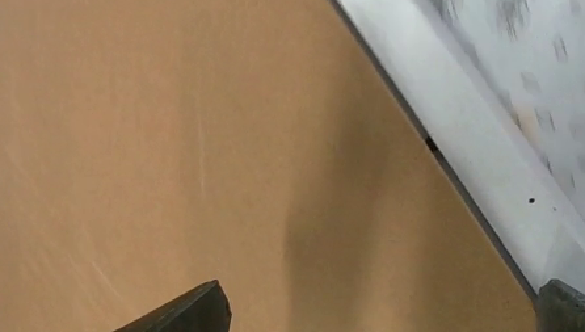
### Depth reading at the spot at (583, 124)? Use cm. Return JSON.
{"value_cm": 15}

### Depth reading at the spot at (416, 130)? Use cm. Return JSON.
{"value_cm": 16}

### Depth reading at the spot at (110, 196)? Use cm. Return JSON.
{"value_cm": 23}

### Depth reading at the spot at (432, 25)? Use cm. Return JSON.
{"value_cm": 17}

